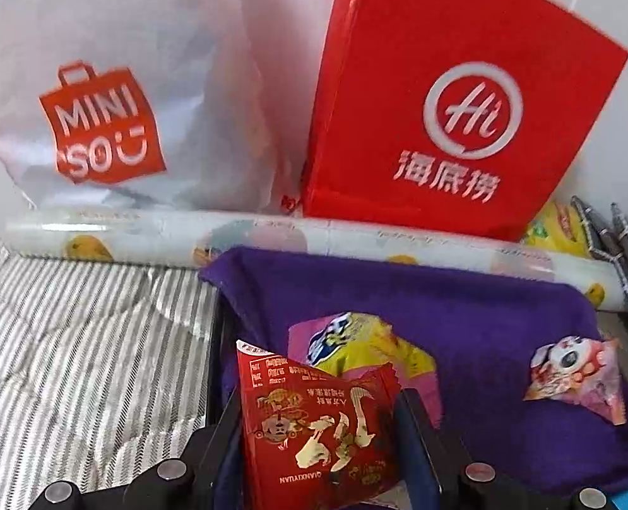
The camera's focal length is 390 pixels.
The red paper bag at <452, 90> or the red snack packet at <319, 444>, which one's closer?
=> The red snack packet.
In terms of depth, which comes first from the camera: the purple cloth at <483, 311> or the surface at <305, 395>?
=> The surface at <305, 395>.
What's the distance to the rolled printed sheet at <193, 235> from the camera position?
=> 10.8 in.
What's the distance to the small pink packet at <578, 374> from the camera position?
=> 9.3 in.
Is the surface at <579, 141> further back in the scene than the white MINISO bag at <111, 77>?
=> Yes.
